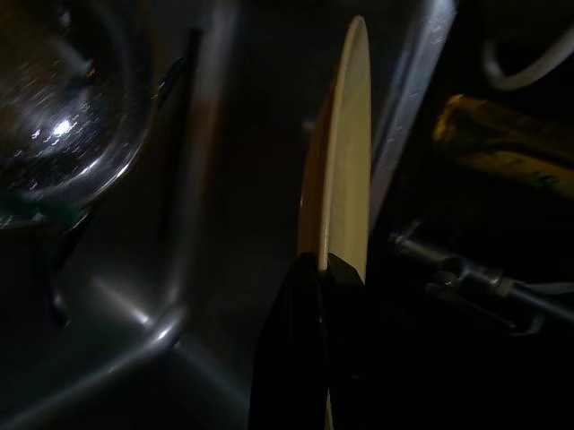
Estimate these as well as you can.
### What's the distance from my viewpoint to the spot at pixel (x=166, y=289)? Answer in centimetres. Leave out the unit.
39.3

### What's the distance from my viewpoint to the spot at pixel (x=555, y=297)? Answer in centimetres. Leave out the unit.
29.0

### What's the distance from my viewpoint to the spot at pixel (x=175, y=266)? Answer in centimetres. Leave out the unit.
38.4

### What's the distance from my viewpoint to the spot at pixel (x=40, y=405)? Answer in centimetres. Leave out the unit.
32.4

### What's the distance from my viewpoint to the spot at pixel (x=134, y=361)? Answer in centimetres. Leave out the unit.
37.9

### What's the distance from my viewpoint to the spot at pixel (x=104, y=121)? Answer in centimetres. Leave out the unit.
22.2

